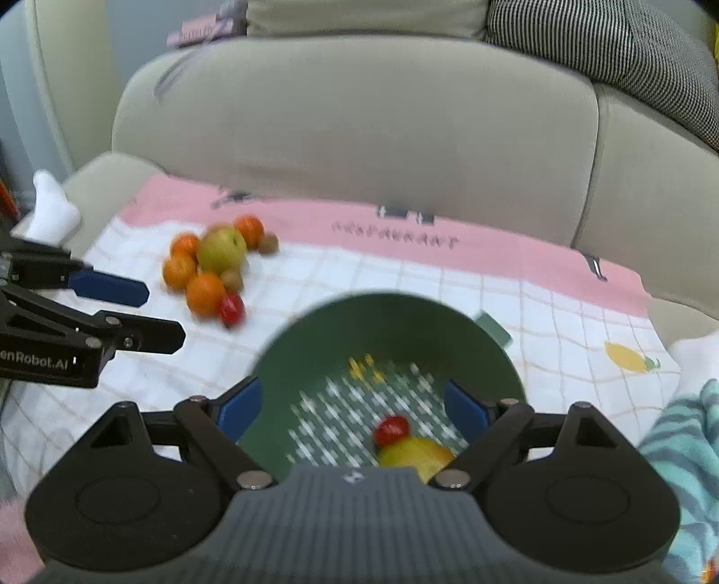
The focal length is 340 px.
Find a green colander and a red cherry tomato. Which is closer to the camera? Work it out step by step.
Green colander: pixel (342, 332), depth ≈ 27.5 cm
Red cherry tomato: pixel (392, 429), depth ≈ 24.8 cm
Comparison: 24.8 < 27.5
Closer: red cherry tomato
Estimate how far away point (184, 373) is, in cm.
30.4
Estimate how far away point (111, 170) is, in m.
0.54
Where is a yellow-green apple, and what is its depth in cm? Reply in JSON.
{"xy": [416, 454], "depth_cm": 20.9}
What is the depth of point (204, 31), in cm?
47.7
